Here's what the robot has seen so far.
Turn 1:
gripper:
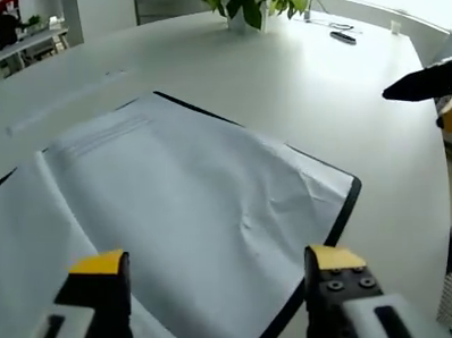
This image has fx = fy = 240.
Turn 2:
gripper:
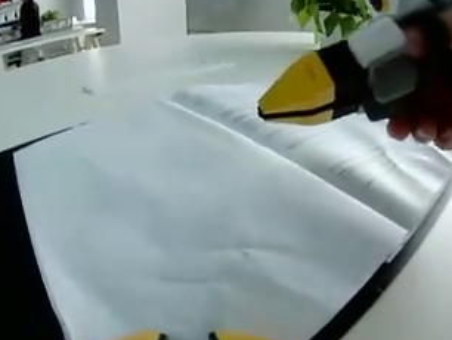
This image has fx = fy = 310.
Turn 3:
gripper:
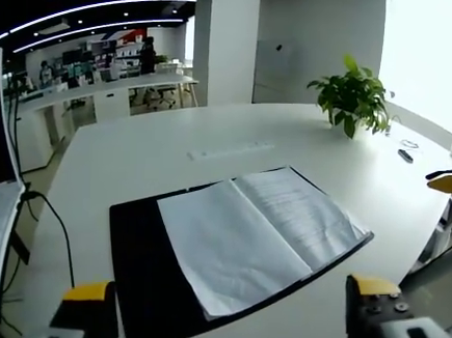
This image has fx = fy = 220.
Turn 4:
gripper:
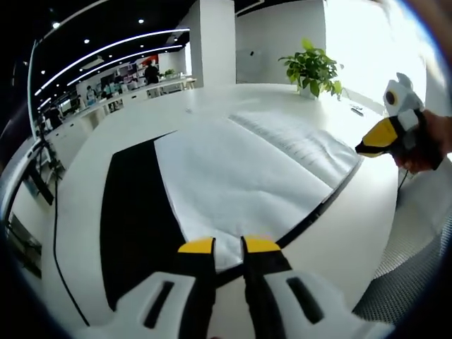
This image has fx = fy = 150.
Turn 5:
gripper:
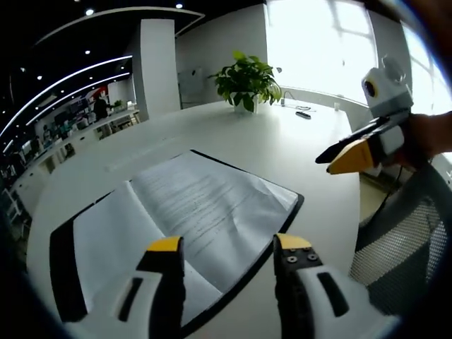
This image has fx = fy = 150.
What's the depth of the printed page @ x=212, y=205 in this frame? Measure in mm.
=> 221 millimetres.
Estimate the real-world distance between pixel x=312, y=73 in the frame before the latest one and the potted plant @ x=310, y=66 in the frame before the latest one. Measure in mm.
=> 44 millimetres.
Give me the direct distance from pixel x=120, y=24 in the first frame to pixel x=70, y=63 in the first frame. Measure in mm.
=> 2295 millimetres.
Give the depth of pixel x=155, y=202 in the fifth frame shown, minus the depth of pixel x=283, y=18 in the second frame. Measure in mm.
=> -2495 millimetres.
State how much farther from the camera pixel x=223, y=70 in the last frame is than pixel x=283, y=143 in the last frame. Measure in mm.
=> 207 millimetres.
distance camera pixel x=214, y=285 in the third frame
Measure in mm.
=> 290 millimetres.
